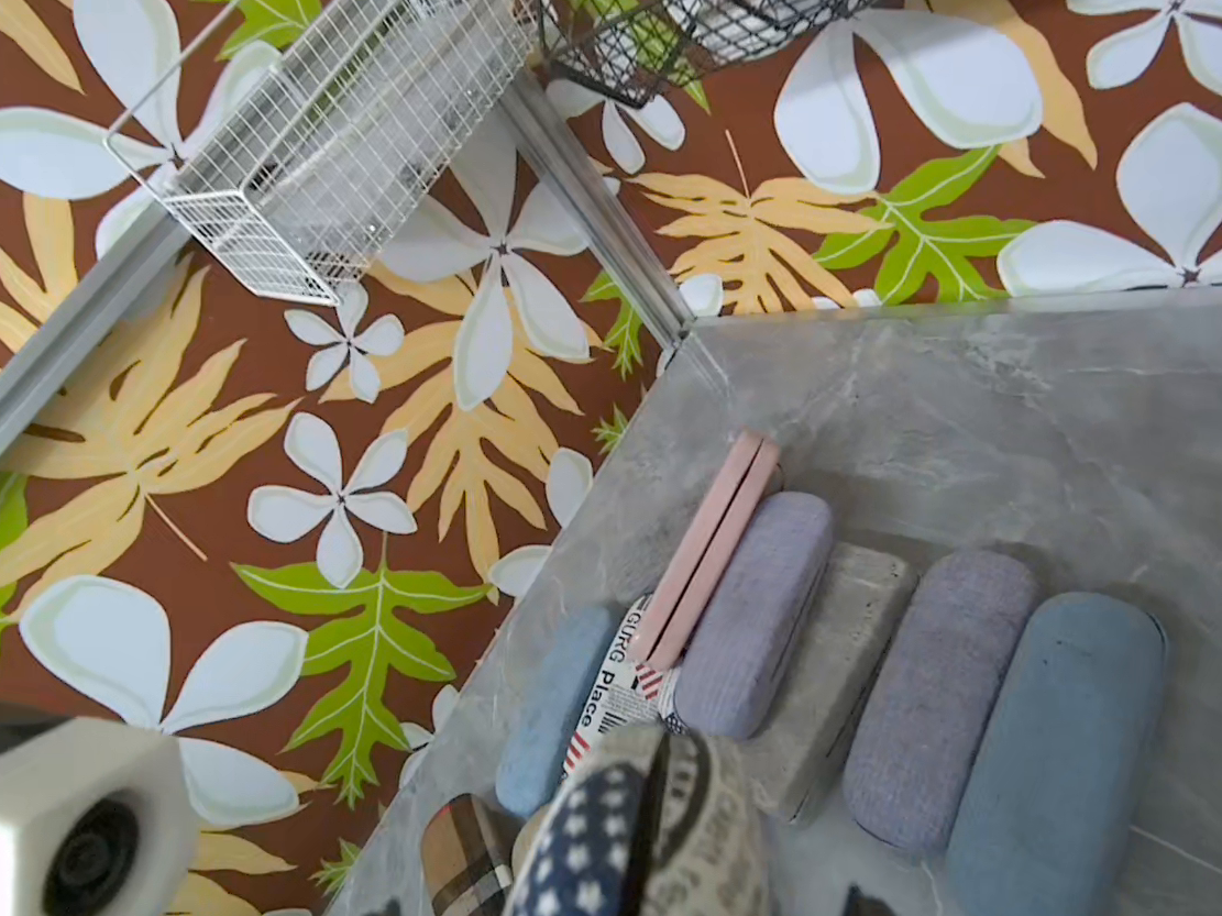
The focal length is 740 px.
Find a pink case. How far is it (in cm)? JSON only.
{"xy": [745, 448], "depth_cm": 49.0}
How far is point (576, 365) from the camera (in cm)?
79.2
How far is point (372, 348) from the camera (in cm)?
65.4
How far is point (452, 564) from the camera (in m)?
0.738
